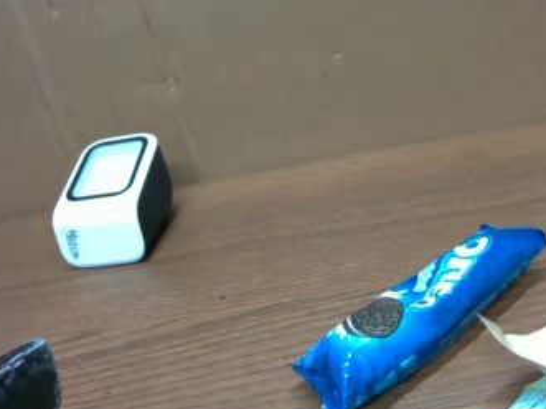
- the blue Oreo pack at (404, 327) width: 1.9 inches.
